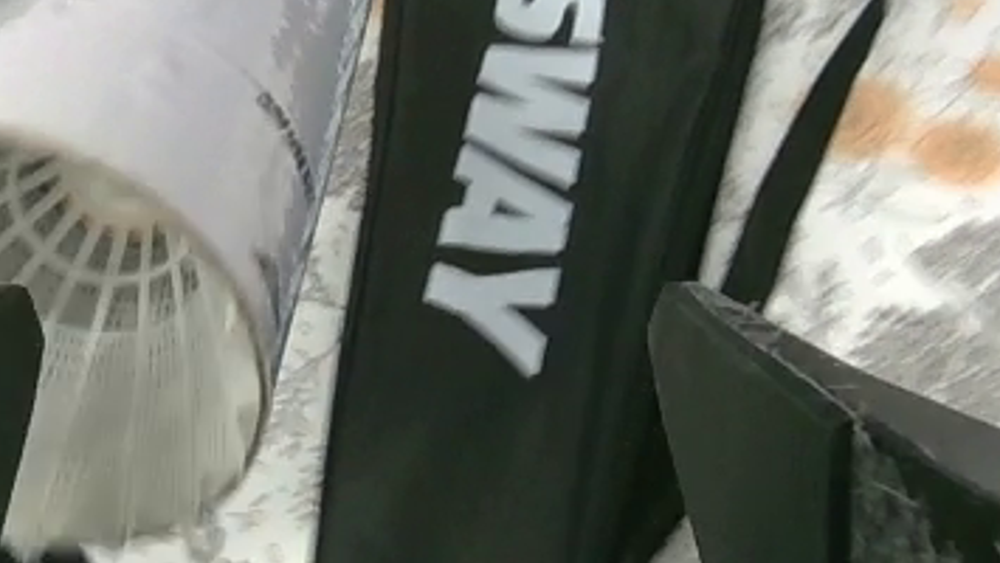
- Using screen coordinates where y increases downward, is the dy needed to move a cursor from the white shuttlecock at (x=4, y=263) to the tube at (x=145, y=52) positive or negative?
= negative
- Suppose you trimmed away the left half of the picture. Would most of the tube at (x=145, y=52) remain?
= no
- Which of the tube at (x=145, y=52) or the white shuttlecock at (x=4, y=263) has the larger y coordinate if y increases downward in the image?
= the white shuttlecock
